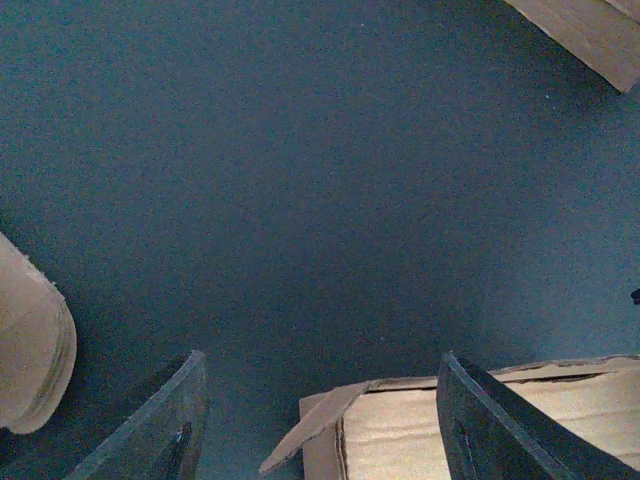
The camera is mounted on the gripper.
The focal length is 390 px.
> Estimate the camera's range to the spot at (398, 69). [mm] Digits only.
364
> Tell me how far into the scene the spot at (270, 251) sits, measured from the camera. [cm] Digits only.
27
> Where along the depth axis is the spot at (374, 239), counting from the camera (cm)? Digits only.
28
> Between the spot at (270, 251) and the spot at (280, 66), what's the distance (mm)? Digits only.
175
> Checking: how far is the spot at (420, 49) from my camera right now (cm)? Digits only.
38
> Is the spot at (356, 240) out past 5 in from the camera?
Yes
